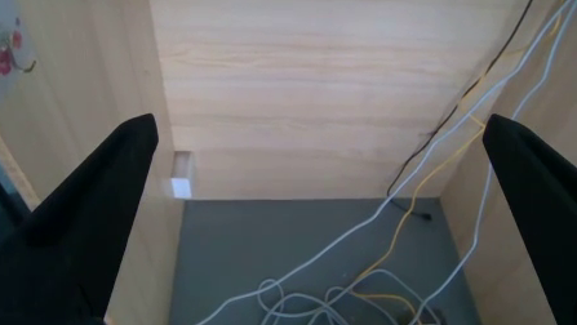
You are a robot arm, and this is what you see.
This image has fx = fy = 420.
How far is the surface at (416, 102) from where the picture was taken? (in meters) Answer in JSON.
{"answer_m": 0.925}

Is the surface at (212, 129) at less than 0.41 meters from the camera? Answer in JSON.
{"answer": false}

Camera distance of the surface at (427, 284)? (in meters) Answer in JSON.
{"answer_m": 1.052}

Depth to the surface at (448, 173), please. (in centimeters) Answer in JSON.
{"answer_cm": 111.6}

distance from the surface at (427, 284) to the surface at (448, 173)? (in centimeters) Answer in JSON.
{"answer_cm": 28.3}

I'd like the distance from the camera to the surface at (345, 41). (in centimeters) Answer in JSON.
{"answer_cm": 78.9}

